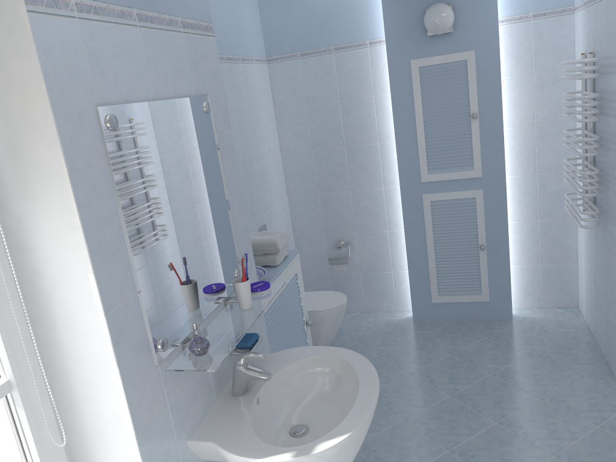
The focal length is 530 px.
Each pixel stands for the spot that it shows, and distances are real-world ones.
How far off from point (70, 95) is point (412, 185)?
283cm

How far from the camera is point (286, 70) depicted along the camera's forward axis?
391cm

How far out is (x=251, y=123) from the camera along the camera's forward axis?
3.56 meters

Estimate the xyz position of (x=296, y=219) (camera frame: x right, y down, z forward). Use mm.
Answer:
(-88, -88, 4221)

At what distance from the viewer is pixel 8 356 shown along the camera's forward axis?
3.96 feet

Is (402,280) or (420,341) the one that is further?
(402,280)

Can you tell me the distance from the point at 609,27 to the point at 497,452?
7.00 feet

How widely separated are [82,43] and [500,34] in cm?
300

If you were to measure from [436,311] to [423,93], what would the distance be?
1.56 meters

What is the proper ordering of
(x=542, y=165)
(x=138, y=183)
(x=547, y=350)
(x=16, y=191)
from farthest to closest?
(x=542, y=165) > (x=547, y=350) > (x=138, y=183) > (x=16, y=191)

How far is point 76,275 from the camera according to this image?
1.23m

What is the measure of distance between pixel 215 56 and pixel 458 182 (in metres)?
2.21

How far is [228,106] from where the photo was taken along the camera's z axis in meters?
3.22

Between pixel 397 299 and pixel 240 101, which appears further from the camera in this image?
pixel 397 299

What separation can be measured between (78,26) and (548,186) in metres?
3.29

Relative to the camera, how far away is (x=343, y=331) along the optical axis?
4019 mm

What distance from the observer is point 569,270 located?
12.4 feet

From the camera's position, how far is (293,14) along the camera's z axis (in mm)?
3789

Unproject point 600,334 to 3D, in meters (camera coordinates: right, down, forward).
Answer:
(1.78, 0.63, 3.26)

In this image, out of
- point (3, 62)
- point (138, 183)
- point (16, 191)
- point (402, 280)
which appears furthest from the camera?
point (402, 280)

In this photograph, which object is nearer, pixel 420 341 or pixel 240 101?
pixel 240 101

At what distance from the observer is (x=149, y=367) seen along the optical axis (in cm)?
140

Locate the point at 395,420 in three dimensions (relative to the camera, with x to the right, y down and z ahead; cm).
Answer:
(47, 102, 288)
